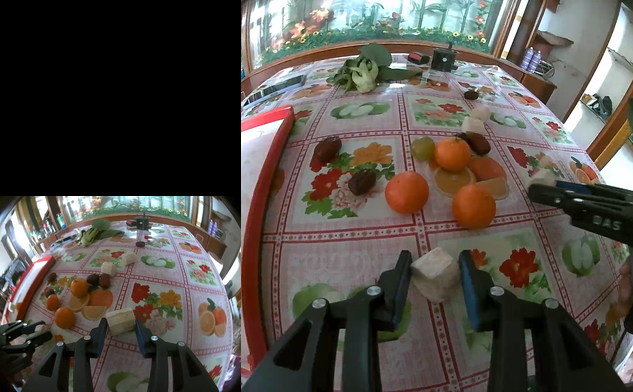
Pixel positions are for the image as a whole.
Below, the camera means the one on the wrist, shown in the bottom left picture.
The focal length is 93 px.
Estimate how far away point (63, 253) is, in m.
0.295
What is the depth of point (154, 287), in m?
0.157
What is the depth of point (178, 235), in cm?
26.5
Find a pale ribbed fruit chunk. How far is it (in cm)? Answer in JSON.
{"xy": [120, 321], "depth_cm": 11.1}
